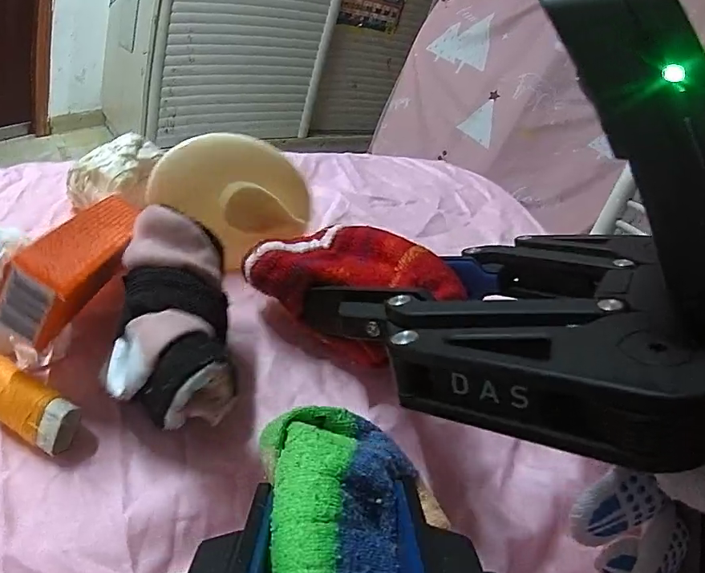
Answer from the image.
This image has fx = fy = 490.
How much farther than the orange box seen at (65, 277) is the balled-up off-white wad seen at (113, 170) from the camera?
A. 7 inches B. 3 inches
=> B
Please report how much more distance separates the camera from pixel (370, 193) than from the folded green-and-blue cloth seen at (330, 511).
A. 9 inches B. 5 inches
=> A
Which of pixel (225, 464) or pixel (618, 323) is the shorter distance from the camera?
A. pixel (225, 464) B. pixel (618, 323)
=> B
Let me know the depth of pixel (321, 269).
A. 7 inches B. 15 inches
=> A
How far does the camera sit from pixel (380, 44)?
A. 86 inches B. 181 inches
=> A
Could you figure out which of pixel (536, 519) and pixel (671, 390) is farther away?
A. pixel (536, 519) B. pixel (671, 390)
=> A
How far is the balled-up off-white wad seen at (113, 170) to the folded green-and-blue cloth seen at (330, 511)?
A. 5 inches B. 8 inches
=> B
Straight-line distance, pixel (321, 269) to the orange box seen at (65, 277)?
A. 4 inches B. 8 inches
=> A
